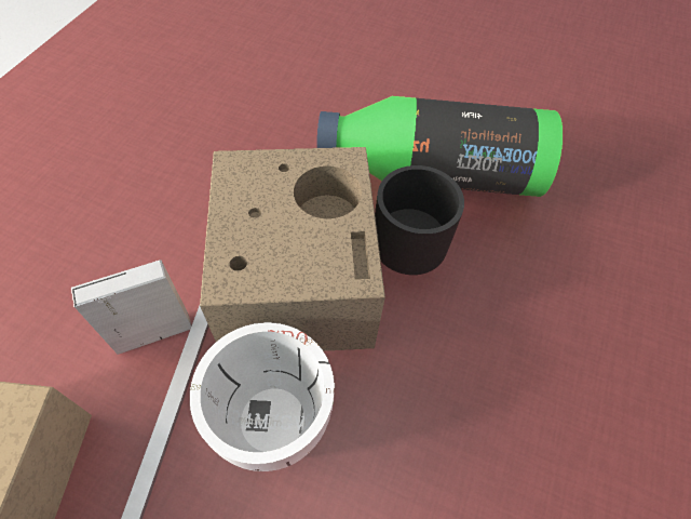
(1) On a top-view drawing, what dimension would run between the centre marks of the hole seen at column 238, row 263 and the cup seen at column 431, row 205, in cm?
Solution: 11.5 centimeters
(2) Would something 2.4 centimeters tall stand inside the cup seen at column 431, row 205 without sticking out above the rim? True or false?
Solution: true
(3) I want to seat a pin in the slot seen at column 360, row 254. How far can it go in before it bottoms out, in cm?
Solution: 0.7 centimeters
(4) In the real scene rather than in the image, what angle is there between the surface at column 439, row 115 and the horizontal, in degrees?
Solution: 6 deg
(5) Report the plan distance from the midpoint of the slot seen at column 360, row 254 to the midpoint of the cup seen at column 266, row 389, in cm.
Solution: 8.0 centimeters
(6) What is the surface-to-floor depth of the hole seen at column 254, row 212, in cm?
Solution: 0.4 centimeters
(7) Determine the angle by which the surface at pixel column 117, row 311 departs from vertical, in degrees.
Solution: 0 deg
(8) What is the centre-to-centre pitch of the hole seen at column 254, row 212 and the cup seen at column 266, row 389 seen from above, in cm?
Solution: 9.3 centimeters
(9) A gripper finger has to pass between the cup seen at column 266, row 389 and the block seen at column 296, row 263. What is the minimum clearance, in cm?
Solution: 0.6 centimeters
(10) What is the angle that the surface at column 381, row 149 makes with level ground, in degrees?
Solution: 64 deg
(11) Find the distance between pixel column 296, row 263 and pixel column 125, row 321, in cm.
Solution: 9.8 centimeters
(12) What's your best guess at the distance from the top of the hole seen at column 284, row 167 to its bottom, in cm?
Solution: 0.4 centimeters
